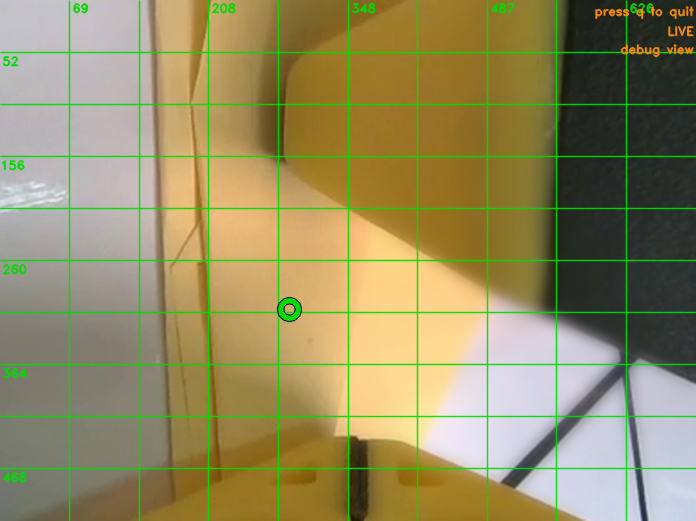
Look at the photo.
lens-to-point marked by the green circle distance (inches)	4
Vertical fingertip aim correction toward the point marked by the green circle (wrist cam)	up
